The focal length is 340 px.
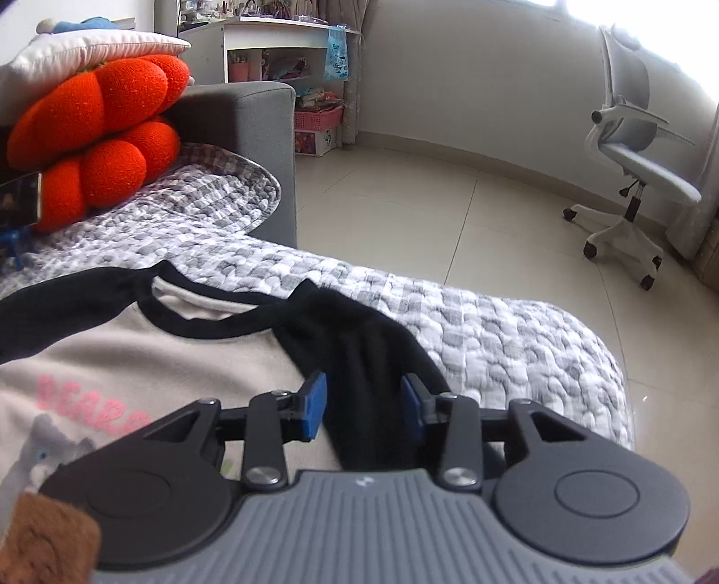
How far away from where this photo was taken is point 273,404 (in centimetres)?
9.0

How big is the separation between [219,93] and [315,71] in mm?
1425

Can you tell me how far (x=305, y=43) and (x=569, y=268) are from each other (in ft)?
4.891

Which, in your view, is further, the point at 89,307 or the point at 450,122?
the point at 450,122

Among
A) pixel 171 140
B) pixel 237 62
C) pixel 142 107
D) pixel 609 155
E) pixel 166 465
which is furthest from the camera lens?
pixel 237 62

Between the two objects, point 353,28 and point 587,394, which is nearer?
point 587,394

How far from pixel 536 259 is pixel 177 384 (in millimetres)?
1233

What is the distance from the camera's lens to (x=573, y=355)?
9.27 inches

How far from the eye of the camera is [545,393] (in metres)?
0.203

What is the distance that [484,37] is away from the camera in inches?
53.47

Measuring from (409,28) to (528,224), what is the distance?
1.304m

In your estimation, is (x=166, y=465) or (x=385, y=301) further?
(x=385, y=301)

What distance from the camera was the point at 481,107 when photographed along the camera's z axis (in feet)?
5.308

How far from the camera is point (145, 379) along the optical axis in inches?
7.49

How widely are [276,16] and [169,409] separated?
6.458ft

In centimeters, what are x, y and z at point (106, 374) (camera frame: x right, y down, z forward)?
(-18.4, 5.9, 18.7)

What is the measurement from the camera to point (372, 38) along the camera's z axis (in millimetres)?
1576

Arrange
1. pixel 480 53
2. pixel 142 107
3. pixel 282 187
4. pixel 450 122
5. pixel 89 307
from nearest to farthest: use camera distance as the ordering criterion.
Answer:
pixel 89 307 → pixel 142 107 → pixel 282 187 → pixel 480 53 → pixel 450 122

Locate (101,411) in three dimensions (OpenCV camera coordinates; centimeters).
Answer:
(-17.4, 8.0, 16.6)

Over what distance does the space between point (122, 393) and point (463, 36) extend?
6.785ft

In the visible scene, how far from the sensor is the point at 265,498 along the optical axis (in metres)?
0.050

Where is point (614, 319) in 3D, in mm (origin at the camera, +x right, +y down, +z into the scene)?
(862, 90, 893)

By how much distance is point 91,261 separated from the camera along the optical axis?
0.935 feet
